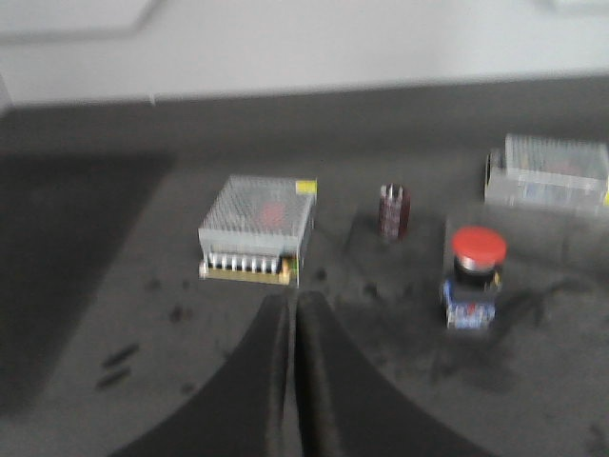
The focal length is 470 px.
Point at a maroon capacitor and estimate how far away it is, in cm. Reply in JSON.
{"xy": [394, 208], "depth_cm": 46.1}
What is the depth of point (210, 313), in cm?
40.7
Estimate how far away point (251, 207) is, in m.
0.48
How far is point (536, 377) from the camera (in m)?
0.34
